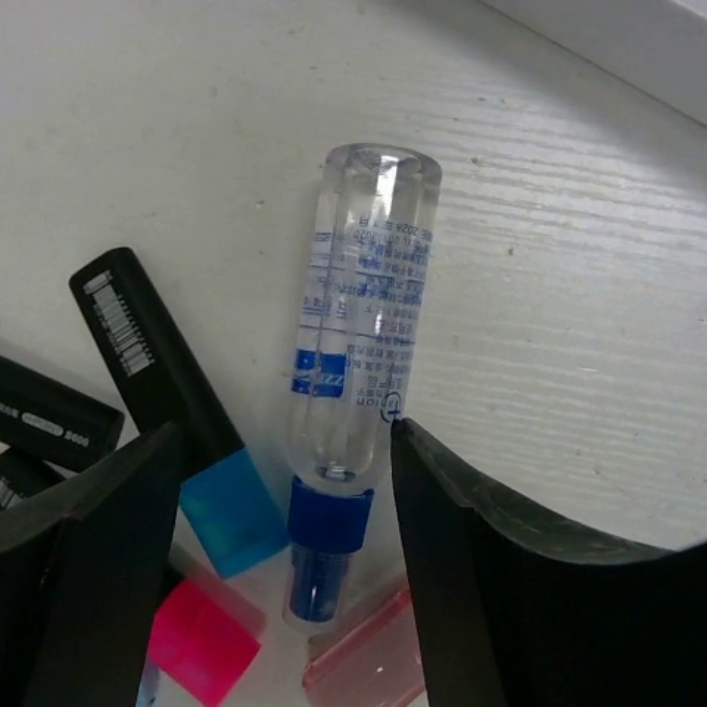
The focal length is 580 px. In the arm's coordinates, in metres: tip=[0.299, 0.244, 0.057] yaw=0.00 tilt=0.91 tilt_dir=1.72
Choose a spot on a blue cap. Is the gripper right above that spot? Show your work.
Blue cap: at (329, 519)
Spot straight below the gripper: (295, 428)
Error right in the image ≈ 0.010 m
Error up in the image ≈ -0.024 m
Image right, in the arm's axes = (cos(yaw), sin(yaw)) = (cos(0.00), sin(0.00)) = (1.000, 0.000)
Image up, in the arm's axes = (-sin(yaw), cos(yaw)) = (0.000, 1.000)
Move = error right * image right + error up * image up = 0.010 * (1.000, 0.000) + (-0.024) * (0.000, 1.000) = (0.010, -0.024) m
Target = tip + move = (0.299, 0.244) + (0.010, -0.024) = (0.309, 0.220) m
Distance to move = sqrt(0.010^2 + (-0.024)^2) = 0.026 m
Lined up (within 0.02 m)? 0.026 >= 0.02, so no
